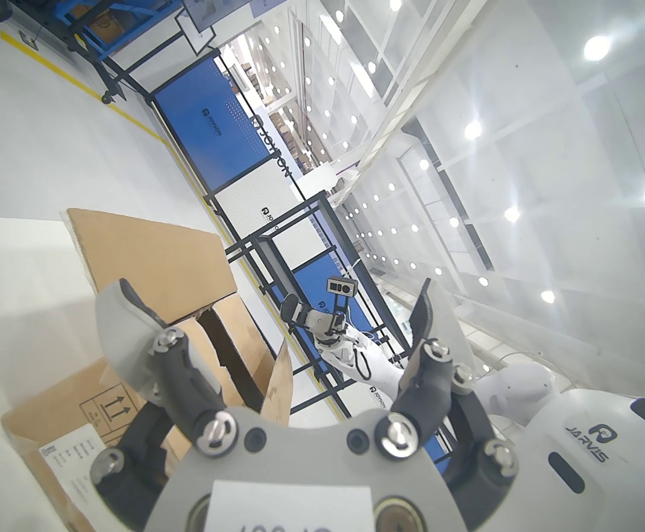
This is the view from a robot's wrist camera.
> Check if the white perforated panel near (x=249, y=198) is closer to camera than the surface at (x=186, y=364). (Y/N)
N
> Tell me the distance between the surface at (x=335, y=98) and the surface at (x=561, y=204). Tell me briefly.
Taking depth into account, the surface at (x=335, y=98) and the surface at (x=561, y=204) are 4548mm apart.
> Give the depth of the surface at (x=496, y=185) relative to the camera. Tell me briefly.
The surface at (x=496, y=185) lies at roughly 4107mm from the camera.
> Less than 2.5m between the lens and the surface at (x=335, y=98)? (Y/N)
N
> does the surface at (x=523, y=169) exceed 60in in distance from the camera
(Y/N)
Y
